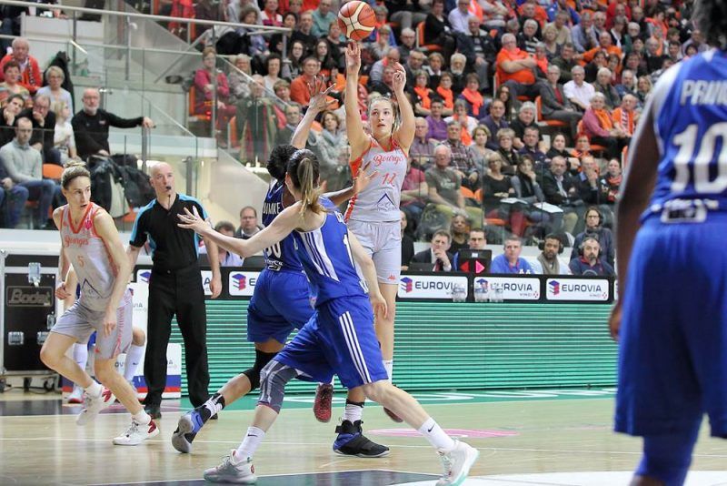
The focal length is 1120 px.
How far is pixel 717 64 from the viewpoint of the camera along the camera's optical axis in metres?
3.29

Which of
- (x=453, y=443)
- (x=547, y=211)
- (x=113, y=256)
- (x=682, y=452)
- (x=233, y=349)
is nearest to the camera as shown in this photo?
(x=682, y=452)

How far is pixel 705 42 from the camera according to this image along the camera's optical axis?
344 centimetres

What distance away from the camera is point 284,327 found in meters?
8.23

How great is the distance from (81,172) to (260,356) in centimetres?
194

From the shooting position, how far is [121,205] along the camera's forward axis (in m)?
13.9

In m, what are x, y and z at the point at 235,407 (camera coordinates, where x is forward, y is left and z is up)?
(11.80, 1.34, -1.72)

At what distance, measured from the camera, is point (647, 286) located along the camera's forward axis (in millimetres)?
3285

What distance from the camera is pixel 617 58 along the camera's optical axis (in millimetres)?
24391

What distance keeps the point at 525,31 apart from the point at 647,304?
829 inches

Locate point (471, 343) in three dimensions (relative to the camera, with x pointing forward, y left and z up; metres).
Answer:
(14.69, -1.41, -1.31)

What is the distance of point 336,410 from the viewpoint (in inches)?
448

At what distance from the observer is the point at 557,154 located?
1945 cm

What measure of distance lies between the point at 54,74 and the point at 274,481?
10.5m

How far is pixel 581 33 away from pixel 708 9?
22.2 metres

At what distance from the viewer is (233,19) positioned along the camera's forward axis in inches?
754

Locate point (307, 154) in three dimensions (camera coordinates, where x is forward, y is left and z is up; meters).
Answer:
(6.61, 0.33, 0.52)

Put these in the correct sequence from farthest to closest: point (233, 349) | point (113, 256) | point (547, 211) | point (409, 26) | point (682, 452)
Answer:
point (409, 26) > point (547, 211) > point (233, 349) > point (113, 256) > point (682, 452)

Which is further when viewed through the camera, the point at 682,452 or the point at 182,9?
the point at 182,9

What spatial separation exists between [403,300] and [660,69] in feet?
44.7

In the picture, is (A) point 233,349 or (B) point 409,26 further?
(B) point 409,26

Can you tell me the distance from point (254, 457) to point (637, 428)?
189 inches
